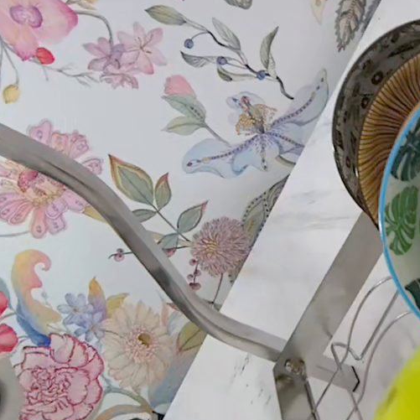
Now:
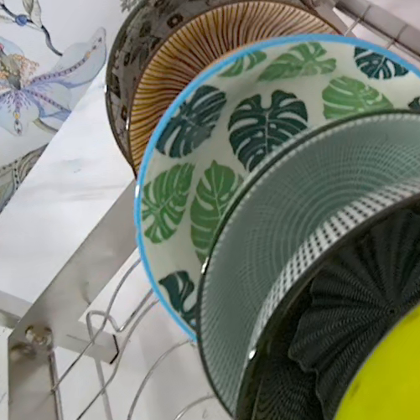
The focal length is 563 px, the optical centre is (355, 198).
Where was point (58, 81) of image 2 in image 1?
[292, 121]
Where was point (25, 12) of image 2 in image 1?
[263, 68]
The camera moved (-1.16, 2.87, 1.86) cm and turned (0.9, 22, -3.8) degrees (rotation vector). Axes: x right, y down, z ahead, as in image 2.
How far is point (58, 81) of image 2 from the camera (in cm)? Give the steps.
Match in image 1: (292, 121)
Lens distortion: small, but non-square pixels can throw off triangulation
Depth by eye ≈ 71.3 cm
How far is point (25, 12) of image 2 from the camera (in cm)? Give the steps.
Match in image 1: (263, 68)
Lens distortion: small, but non-square pixels can throw off triangulation
Depth by eye ≈ 66.9 cm
